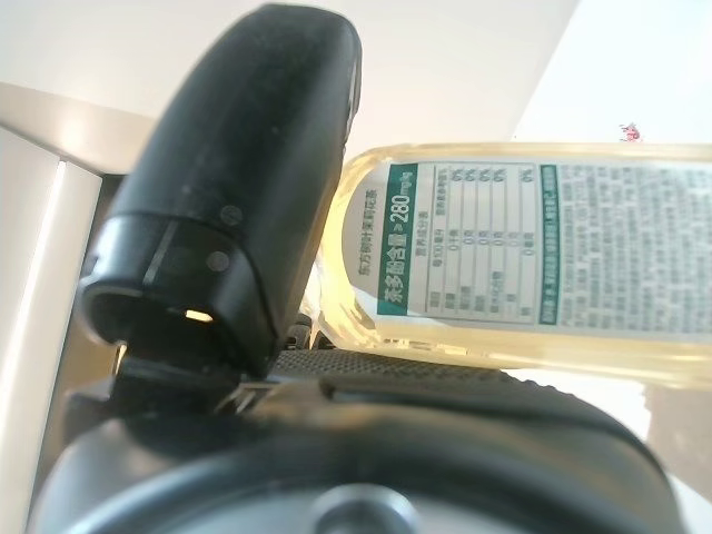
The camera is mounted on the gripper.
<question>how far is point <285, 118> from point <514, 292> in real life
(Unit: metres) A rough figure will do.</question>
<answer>The direct distance between point <514, 292> and point <285, 118> works out to 0.06 metres.</answer>
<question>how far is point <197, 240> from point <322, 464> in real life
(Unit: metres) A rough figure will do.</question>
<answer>The direct distance between point <322, 464> and point <197, 240> works out to 0.04 metres.</answer>
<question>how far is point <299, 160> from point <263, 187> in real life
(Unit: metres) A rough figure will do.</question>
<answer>The direct distance between point <263, 187> and point <299, 160> works out to 0.01 metres.</answer>
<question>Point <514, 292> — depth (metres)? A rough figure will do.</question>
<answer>Point <514, 292> sits 0.08 metres from the camera.</answer>
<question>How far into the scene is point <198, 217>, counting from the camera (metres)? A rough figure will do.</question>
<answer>The z-distance from the camera to point <198, 217> is 0.05 metres.</answer>
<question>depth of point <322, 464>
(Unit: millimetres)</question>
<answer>From where the picture was taken, point <322, 464> is about 46 millimetres away.</answer>
